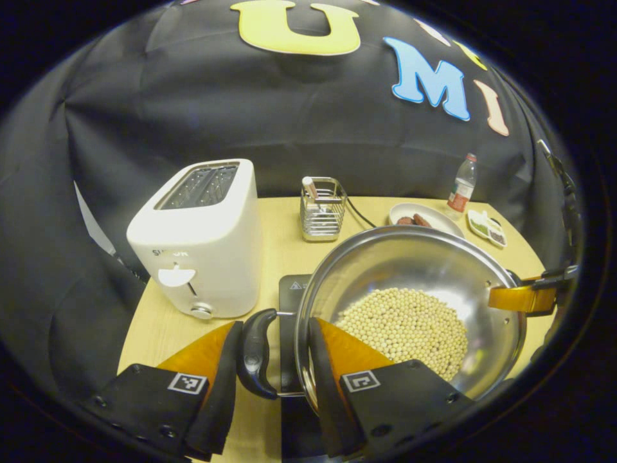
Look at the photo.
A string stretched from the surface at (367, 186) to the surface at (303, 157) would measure twenty-three centimetres.
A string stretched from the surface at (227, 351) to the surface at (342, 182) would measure fifty-six centimetres.
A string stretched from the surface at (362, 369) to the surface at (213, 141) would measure fifty-three centimetres.
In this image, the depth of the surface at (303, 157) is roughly fifty-one centimetres.
